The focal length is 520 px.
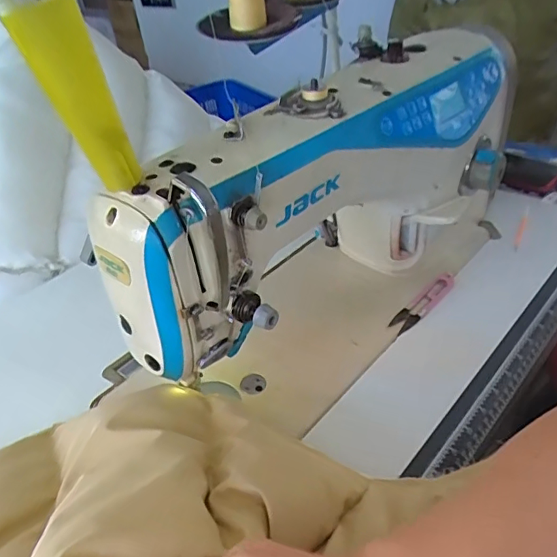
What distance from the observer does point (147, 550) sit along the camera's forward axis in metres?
0.268

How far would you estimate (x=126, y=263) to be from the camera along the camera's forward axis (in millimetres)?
338

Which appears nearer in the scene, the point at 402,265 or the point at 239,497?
the point at 239,497

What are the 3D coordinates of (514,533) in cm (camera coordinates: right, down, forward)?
(11.3, 12.2, 24.8)

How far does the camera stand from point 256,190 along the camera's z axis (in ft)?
1.167

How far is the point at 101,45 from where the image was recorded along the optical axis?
78.8 cm

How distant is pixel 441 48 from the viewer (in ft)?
1.696

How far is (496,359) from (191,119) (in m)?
0.623

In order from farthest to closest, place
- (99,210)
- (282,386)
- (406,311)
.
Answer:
(406,311) → (282,386) → (99,210)

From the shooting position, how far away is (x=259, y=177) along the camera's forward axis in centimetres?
35.1

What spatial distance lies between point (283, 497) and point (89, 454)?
0.484 ft

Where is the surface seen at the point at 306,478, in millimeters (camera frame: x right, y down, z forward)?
(19, 135, 350)

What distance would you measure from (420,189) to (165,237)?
0.272 meters

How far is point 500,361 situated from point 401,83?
0.294m

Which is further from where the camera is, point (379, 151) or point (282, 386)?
point (282, 386)

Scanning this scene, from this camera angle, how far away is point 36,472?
394 millimetres

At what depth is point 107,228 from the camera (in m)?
0.340

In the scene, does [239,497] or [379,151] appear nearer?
[239,497]

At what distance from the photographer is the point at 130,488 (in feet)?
1.001

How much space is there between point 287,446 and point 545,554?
18.2cm

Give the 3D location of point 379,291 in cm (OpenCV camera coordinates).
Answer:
(11.3, 1.5, 58.0)

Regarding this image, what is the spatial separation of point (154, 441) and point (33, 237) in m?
0.415

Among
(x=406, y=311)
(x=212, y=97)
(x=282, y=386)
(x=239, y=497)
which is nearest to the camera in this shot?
(x=239, y=497)
